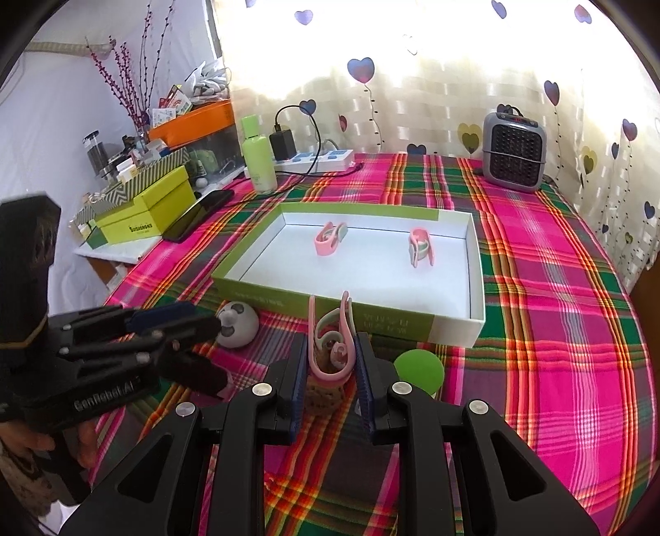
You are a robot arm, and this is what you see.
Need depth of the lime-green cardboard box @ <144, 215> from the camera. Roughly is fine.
16 inches

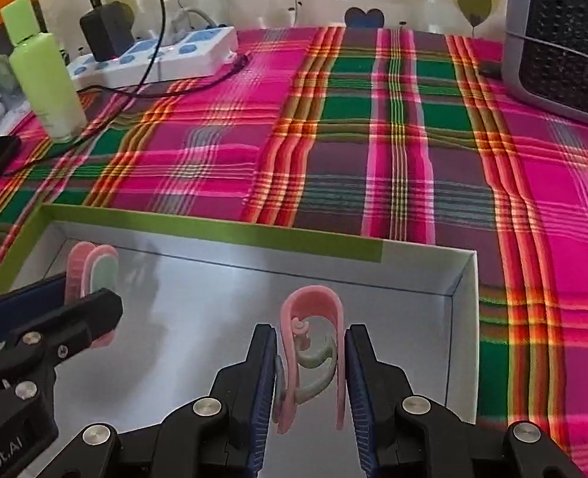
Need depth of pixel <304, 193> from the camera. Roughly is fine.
8 inches

